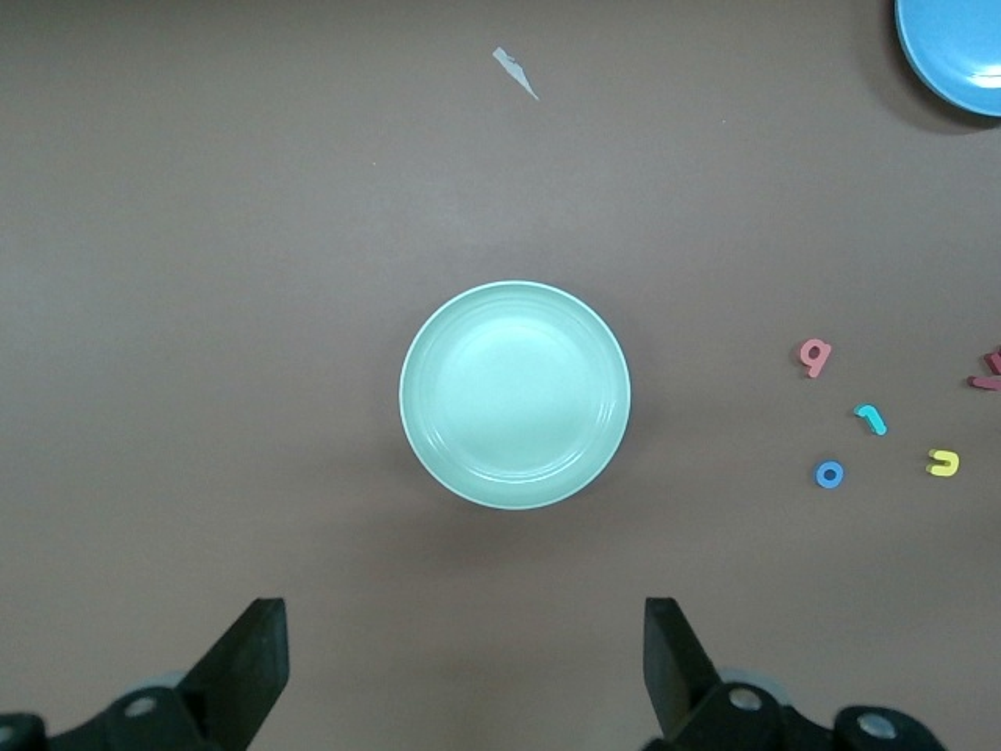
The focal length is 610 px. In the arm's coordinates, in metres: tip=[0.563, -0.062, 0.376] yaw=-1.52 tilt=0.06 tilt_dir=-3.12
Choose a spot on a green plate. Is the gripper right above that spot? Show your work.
Green plate: pixel (513, 395)
Going straight down, the gripper lands at: (494, 389)
Gap right in the image ~ 0.016 m
Gap up in the image ~ -0.005 m
Image right, in the arm's axes = (cos(yaw), sin(yaw)) = (cos(-1.52), sin(-1.52)) = (0.051, -0.999)
Image up, in the arm's axes = (-sin(yaw), cos(yaw)) = (0.999, 0.051)
Move = gap right * image right + gap up * image up = 0.016 * (0.051, -0.999) + (-0.005) * (0.999, 0.051) = (-0.004, -0.016) m
Target = tip + move = (0.563, -0.062) + (-0.004, -0.016) = (0.559, -0.078) m
Distance to move = sqrt((-0.004)**2 + (-0.016)**2) = 0.016 m
Lined up (within 0.02 m)? 0.016 < 0.02, so yes
